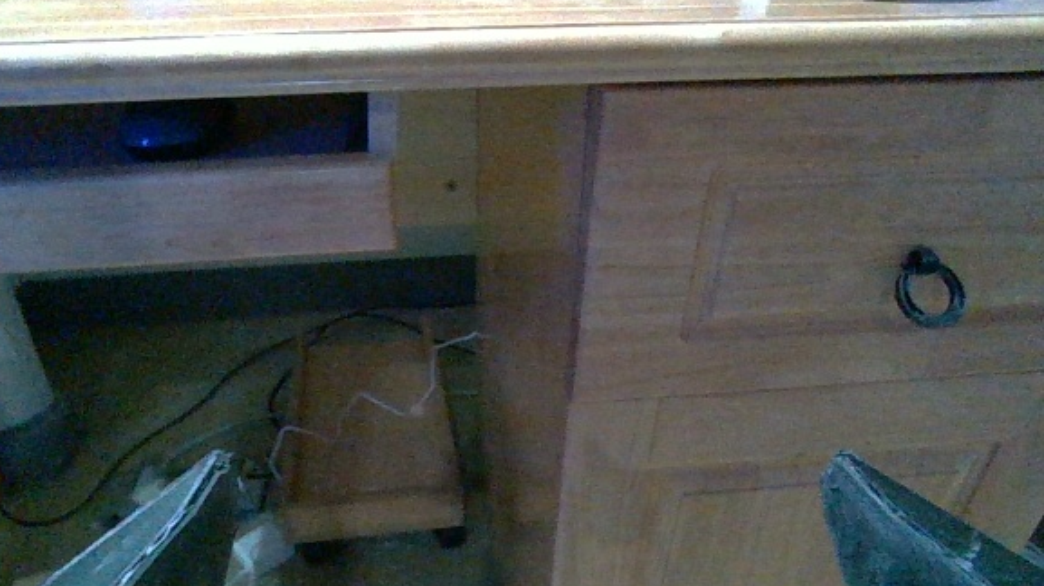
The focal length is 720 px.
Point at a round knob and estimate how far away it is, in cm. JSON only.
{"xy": [921, 261], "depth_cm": 39.5}
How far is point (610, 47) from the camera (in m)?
0.323
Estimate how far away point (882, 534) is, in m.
0.088
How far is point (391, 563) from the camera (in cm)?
111.7
